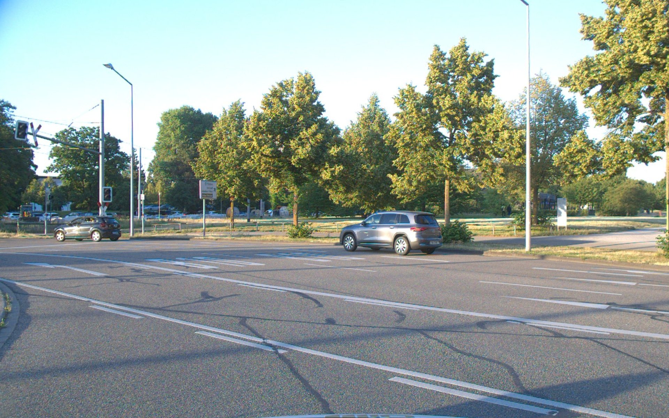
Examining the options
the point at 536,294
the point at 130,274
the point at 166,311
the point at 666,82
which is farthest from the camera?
the point at 666,82

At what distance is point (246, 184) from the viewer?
44840 millimetres

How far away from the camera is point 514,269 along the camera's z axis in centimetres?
1632

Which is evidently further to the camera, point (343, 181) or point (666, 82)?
point (343, 181)

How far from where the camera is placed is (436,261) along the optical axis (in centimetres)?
1875

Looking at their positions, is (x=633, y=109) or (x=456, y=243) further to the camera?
(x=456, y=243)

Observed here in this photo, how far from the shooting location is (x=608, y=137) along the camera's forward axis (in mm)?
20914

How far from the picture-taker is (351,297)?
410 inches

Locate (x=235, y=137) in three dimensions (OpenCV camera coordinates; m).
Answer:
(-8.18, -5.08, 43.95)

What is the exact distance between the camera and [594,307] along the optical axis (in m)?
9.50

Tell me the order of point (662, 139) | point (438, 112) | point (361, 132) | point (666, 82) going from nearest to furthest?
point (666, 82), point (662, 139), point (438, 112), point (361, 132)

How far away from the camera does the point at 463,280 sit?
13034mm

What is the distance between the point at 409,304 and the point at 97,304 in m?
5.17

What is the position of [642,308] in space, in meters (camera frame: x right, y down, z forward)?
(5.12, 1.65, 9.51)

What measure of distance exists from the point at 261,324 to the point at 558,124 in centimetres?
2793

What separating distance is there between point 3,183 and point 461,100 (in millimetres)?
49696

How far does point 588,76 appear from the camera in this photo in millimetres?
20134

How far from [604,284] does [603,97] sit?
1105cm

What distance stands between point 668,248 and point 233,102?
114 feet

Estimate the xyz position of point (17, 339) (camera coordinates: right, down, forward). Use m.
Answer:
(-3.77, 1.49, 6.58)

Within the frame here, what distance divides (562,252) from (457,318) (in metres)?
14.1

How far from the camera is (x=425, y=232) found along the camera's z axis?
20.9m

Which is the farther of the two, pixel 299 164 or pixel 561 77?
pixel 299 164
